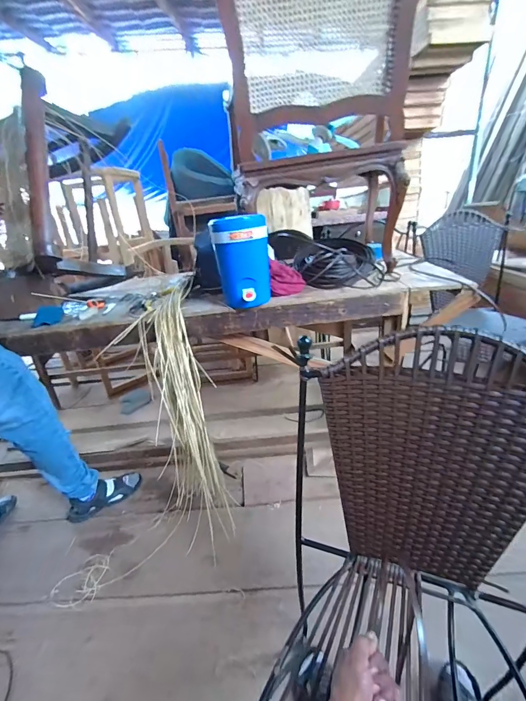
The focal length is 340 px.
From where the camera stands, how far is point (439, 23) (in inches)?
79.95

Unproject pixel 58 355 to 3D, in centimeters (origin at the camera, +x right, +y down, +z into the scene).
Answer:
(-151.4, 4.8, 253.7)

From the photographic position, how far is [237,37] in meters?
1.02

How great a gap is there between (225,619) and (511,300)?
212.6cm

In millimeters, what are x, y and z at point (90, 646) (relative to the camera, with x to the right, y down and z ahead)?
(-480, 830, 916)

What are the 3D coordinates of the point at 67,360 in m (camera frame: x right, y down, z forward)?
(-1.479, 0.085, 2.592)

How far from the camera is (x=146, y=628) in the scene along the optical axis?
0.95 meters

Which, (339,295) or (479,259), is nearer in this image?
(339,295)

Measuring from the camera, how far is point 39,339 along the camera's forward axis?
1.17 metres

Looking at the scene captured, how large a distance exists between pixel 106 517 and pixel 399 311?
1.33 m

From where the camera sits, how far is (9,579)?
3.855ft

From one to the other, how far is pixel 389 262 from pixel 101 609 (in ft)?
4.88

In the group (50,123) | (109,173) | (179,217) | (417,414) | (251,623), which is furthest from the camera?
(179,217)

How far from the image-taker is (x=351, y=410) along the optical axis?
55.2 cm

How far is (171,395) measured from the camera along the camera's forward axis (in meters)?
1.08

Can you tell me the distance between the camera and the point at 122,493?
137.9cm

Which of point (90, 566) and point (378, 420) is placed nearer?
point (378, 420)

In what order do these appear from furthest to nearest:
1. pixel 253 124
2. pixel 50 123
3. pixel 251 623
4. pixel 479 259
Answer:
pixel 479 259
pixel 50 123
pixel 253 124
pixel 251 623

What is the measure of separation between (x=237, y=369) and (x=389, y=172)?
138.6 centimetres

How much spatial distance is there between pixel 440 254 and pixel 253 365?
119.1 centimetres

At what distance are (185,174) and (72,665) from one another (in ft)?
8.87

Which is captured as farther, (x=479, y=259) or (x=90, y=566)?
(x=479, y=259)

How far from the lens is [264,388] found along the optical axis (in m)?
2.20
